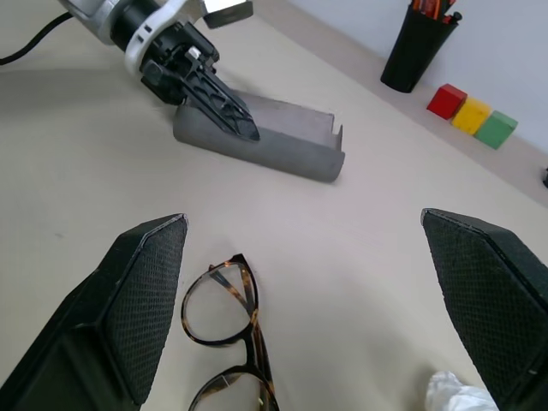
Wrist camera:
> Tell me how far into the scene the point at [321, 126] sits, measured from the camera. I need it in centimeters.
39.5
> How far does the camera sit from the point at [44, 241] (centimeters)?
21.8
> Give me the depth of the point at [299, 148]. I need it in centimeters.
31.6
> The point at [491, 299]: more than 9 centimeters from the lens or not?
No.
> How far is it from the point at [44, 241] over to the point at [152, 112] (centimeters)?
17.6
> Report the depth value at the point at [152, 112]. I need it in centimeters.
34.6
